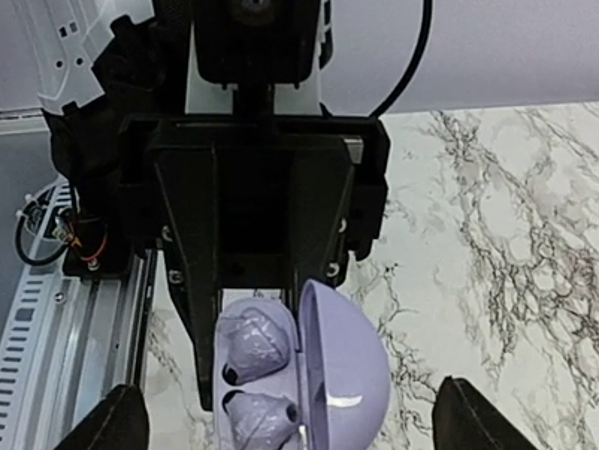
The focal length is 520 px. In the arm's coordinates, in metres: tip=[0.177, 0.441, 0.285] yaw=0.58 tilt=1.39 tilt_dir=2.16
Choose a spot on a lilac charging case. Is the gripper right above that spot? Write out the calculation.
Lilac charging case: pixel (335, 377)
Going straight down, the gripper lands at: (293, 429)
Offset right in the picture ≈ 0.010 m
Offset up in the picture ≈ 0.008 m
Picture right, in the arm's axes = (cos(yaw), sin(yaw)) = (cos(0.58), sin(0.58)) = (0.836, 0.548)
Picture up, in the arm's axes = (-sin(yaw), cos(yaw)) = (-0.548, 0.836)
Move = offset right × picture right + offset up × picture up = 0.010 × (0.836, 0.548) + 0.008 × (-0.548, 0.836) = (0.004, 0.012) m
Goal = tip + move = (0.177, 0.441) + (0.004, 0.012) = (0.181, 0.453) m
Distance to move = √(0.004² + 0.012²) = 0.013 m
Lined up (within 0.02 m)? 0.013 < 0.02, so yes
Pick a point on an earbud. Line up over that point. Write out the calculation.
Earbud: pixel (262, 347)
Going straight down, the gripper lands at: (293, 429)
Offset right in the picture ≈ -0.007 m
Offset up in the picture ≈ 0.019 m
Picture right, in the arm's axes = (cos(yaw), sin(yaw)) = (cos(0.58), sin(0.58)) = (0.836, 0.548)
Picture up, in the arm's axes = (-sin(yaw), cos(yaw)) = (-0.548, 0.836)
Move = offset right × picture right + offset up × picture up = -0.007 × (0.836, 0.548) + 0.019 × (-0.548, 0.836) = (-0.016, 0.012) m
Goal = tip + move = (0.177, 0.441) + (-0.016, 0.012) = (0.161, 0.453) m
Distance to move = √((-0.016)² + 0.012²) = 0.02000 m
Lined up before moving (within 0.02 m)? 0.02000 ≥ 0.02, so no
